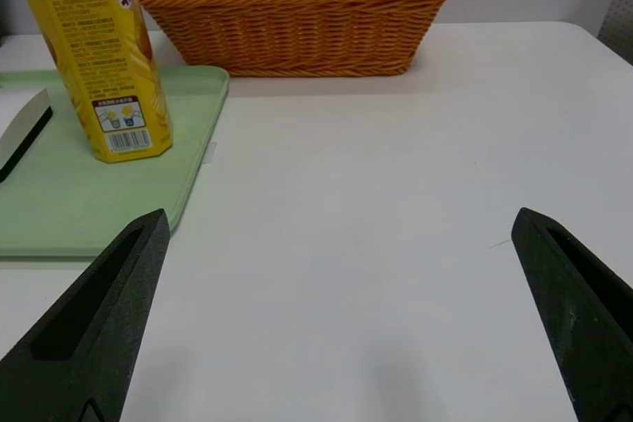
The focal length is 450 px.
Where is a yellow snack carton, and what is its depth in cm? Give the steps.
Position in the image: (99, 67)
Endpoints: (62, 80), (152, 57)
Size in the image = √((152 − 62)² + (80 − 57)²) = 93 px
Real size ≈ 6.0 cm
Depth = focal length × real size ÷ size in the image = 450 × 6.0 ÷ 93 = 29.0 cm
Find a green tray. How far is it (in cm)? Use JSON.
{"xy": [47, 212], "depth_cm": 30.0}
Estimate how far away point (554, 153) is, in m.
0.333
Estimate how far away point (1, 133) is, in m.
0.327
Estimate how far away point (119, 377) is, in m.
0.087
